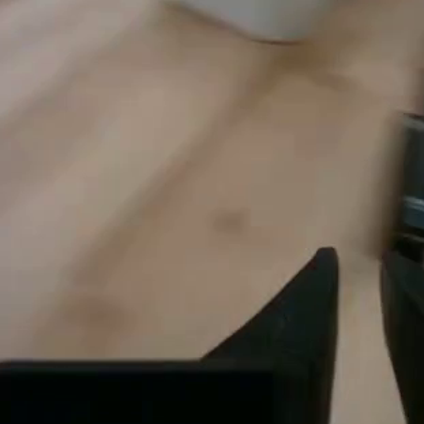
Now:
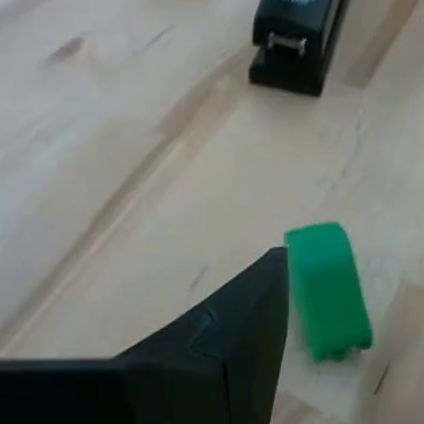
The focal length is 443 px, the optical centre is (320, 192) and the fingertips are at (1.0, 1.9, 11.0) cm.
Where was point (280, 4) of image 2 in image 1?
[412, 212]
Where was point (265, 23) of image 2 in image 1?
[402, 225]
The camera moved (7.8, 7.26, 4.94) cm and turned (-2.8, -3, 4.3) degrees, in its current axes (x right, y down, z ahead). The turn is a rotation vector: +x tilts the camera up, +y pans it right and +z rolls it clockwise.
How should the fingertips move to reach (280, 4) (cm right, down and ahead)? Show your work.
Same point in image 1: (412, 212)
Lens distortion: small
Corrected for the turn = (412, 212) rotated by (2.8, 3, -4.3) degrees = (437, 183)
Disparity in y = 183 − 4 = 179 px
Pixels from centre = 183 − 192 = -9 px
Depth = (focal length × move down − pixels from centre × move ahead) / disparity = (443 × 7.26 − (-9) × 4.94) / 179 = (3216.18 − (-44.46)) / 179 = 3260.64 / 179 = 18.2 cm
Right of the camera = (x − centre x) × depth / focal length = (280 − 320) × 18.2 / 443 = -1.6 cm
Down from the camera = (y − centre y) × depth / focal length = (4 − 192) × 18.2 / 443 = -7.7 cm
From the fingertips = (right, down, depth) − fingertips = (-1.6, -7.7, 18.2) − (1.0, 1.9, 11.0) = (-2.6, -9.6, 7.2) cm
Between the fingers? no
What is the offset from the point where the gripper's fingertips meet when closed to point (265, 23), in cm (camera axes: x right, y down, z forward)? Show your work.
Same point in image 1: (402, 225)
Lens distortion: small
Corrected for the turn = (402, 225) rotated by (2.8, 3, -4.3) degrees = (427, 196)
Disparity in y = 196 − 23 = 173 px
Pixels from centre = 196 − 192 = 4 px
Depth = (focal length × move down − pixels from centre × move ahead) / disparity = (443 × 7.26 − 4 × 4.94) / 173 = (3216.18 − 19.76) / 173 = 3196.42 / 173 = 18.5 cm
Right of the camera = (x − centre x) × depth / focal length = (265 − 320) × 18.5 / 443 = -2.3 cm
Down from the camera = (y − centre y) × depth / focal length = (23 − 192) × 18.5 / 443 = -7.1 cm
From the fingertips = (right, down, depth) − fingertips = (-2.3, -7.1, 18.5) − (1.0, 1.9, 11.0) = (-3.3, -9.0, 7.5) cm
Between the fingers? no
